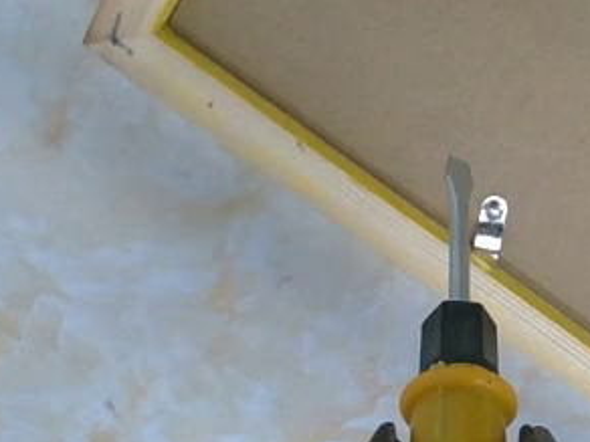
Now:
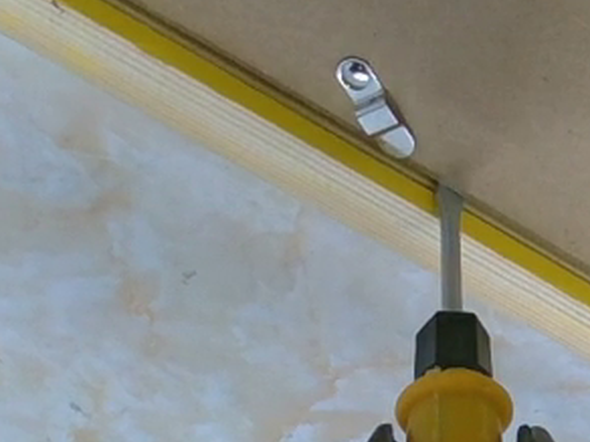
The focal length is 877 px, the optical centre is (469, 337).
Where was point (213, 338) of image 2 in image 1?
[281, 343]
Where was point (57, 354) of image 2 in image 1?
[119, 345]
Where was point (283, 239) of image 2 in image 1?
[384, 255]
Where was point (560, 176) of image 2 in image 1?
out of view
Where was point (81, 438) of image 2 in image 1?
out of view
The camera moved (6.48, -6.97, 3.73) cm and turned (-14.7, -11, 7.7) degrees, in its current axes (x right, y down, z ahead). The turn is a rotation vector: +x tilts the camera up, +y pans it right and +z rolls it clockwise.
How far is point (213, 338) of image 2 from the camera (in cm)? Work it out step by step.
In image 1: (281, 343)
Lens distortion: small
With the camera's turn undone = (281, 343) rotated by (14.7, 11, -7.7) degrees = (437, 130)
Disparity in x = 437 - 213 = 224 px
Pixels from centre = 437 - 469 = -32 px
Depth = (focal length * move right - pixels from centre * move ahead) / disparity = (877 * 6.48 - (-32) * 3.73) / 224 = (5682.96 - (-119.36)) / 224 = 5802.32 / 224 = 25.9 cm
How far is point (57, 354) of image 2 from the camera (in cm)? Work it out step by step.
In image 1: (119, 345)
Lens distortion: small
With the camera's turn undone = (119, 345) rotated by (14.7, 11, -7.7) degrees = (286, 157)
Disparity in x = 286 - 57 = 229 px
Pixels from centre = 286 - 469 = -183 px
Depth = (focal length * move right - pixels from centre * move ahead) / disparity = (877 * 6.48 - (-183) * 3.73) / 229 = (5682.96 - (-682.59)) / 229 = 6365.55 / 229 = 27.8 cm
